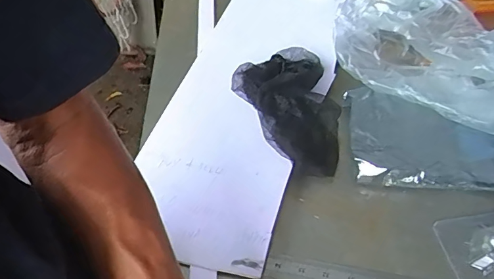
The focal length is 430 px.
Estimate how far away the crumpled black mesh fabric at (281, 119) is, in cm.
57.9
